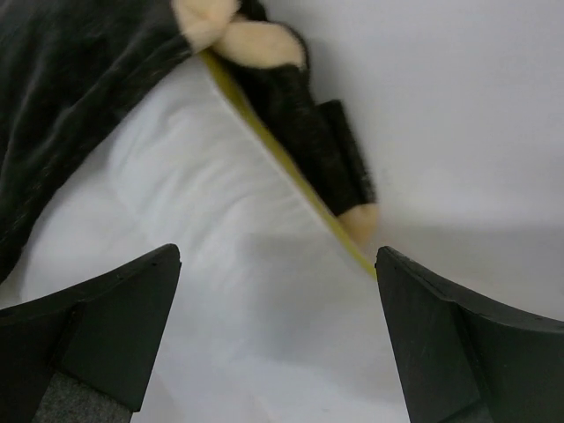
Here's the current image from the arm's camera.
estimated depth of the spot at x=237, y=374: 21cm.
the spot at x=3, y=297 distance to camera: 27cm.
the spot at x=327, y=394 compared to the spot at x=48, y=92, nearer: The spot at x=327, y=394.
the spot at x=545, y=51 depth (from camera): 22cm.
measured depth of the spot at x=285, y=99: 23cm.
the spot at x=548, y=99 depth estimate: 22cm.
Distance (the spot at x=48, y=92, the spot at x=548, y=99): 33cm.
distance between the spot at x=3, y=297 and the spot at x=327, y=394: 26cm.
